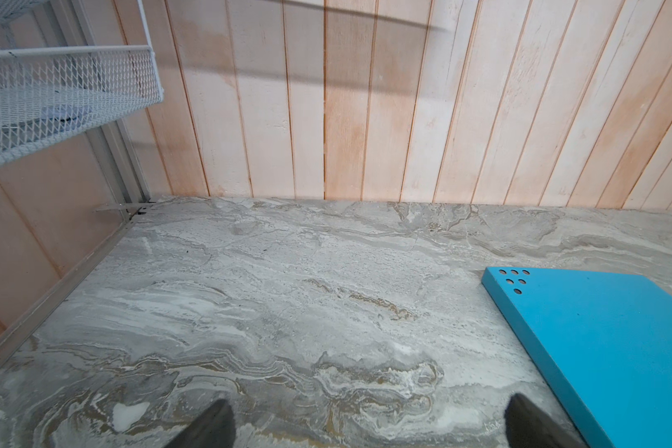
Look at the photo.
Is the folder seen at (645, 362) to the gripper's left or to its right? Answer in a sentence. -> Compared with the jaws, the folder seen at (645, 362) is off to the right.
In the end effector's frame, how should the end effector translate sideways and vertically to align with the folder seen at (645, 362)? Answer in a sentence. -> It's 10 inches right and 4 inches down in the gripper's frame.
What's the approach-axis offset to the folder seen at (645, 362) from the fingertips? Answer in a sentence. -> Along the tool axis, the folder seen at (645, 362) sits beyond the tool tip by 4 inches.
